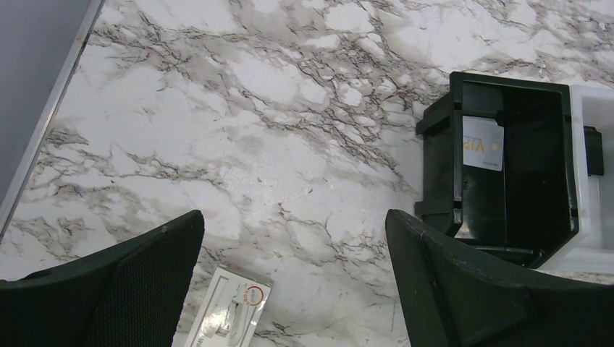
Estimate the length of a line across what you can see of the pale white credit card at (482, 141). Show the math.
Actual span ~ 5.9 cm
Endpoints: (481, 168), (483, 118)
Span in pixels = sqrt((483 - 481)**2 + (168 - 118)**2) = 50 px
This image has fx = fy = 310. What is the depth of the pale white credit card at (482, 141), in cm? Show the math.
Depth = focal length * actual span / span in pixels = 310 * 5.9 / 50 = 36.6 cm
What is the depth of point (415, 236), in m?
0.111
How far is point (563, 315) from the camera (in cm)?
5.0
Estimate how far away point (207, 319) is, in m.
0.274
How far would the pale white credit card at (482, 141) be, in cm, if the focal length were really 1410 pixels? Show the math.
Depth = focal length * actual span / span in pixels = 1410 * 5.9 / 50 = 166.4 cm
